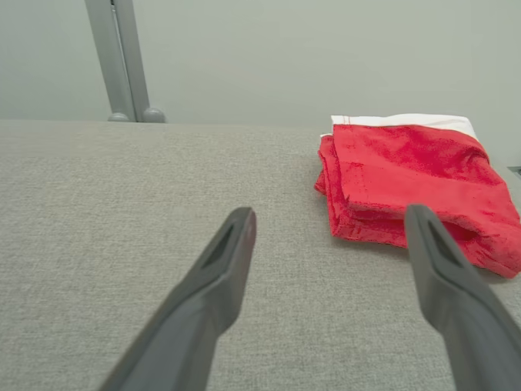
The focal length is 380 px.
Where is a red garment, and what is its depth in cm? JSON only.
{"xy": [393, 165], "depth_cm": 32.4}
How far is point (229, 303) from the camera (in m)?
0.084
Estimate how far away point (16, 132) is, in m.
0.390
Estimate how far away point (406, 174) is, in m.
0.309
